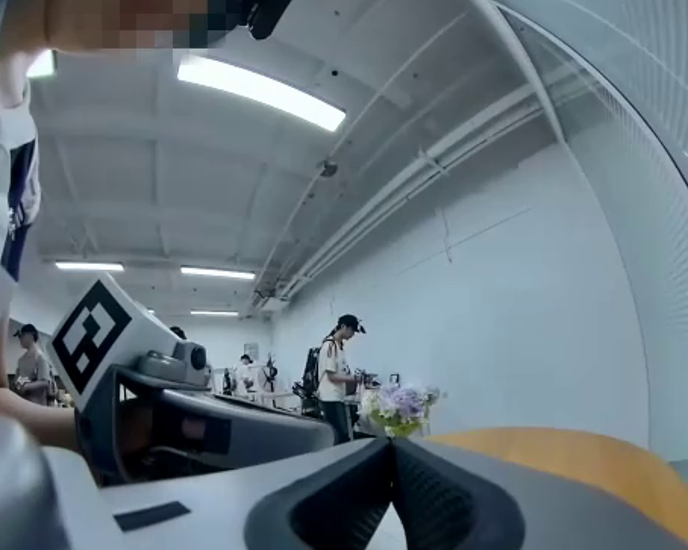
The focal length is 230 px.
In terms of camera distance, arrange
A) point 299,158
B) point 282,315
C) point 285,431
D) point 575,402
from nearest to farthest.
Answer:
point 285,431 < point 575,402 < point 299,158 < point 282,315

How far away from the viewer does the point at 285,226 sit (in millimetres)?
3167

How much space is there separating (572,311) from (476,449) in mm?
1214

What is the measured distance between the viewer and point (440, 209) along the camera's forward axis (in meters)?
2.37

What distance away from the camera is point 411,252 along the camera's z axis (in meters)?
2.63

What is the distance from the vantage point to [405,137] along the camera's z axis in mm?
2521

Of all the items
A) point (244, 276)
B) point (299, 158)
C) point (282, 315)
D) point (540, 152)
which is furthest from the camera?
point (282, 315)

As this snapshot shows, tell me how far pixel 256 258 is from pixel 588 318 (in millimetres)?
5003

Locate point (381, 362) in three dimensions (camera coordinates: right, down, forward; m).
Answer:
(0.442, 1.100, 2.693)

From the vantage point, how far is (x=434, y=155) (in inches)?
71.62

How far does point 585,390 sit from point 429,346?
1.46 meters

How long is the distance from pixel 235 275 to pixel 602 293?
4580 mm

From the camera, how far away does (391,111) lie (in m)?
2.36

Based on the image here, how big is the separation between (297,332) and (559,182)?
5180mm

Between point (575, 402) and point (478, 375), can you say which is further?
point (478, 375)

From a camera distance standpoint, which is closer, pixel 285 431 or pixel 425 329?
pixel 285 431

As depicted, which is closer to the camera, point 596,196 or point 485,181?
point 596,196

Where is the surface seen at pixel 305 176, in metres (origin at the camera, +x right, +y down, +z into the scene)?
(-0.557, -1.361, 3.190)

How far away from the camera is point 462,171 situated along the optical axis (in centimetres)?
220.0

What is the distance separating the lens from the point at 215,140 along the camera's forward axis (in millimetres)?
2543

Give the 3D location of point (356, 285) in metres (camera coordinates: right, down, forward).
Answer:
(0.187, 0.156, 3.439)

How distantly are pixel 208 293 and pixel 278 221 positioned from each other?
2.79 meters

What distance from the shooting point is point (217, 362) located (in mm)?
4831
